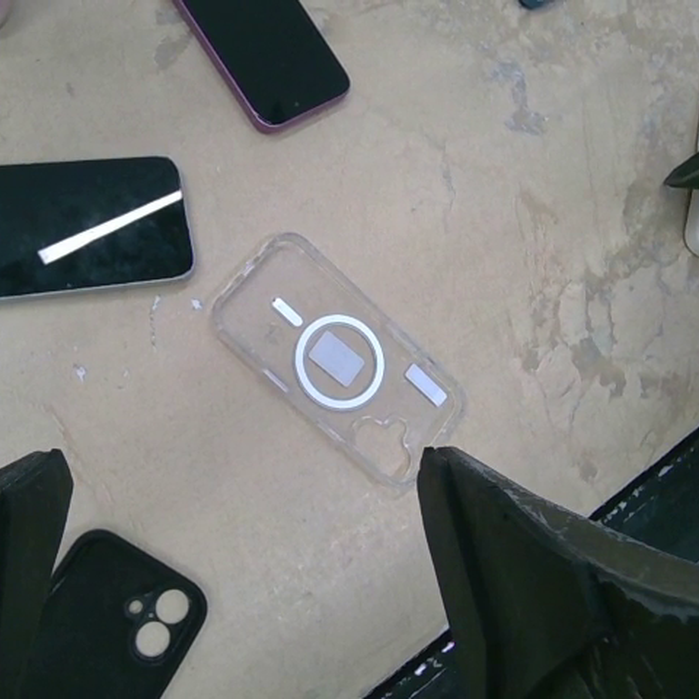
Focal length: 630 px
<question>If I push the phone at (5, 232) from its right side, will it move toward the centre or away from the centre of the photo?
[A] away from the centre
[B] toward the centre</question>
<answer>A</answer>
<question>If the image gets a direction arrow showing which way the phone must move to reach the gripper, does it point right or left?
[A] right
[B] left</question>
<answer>A</answer>
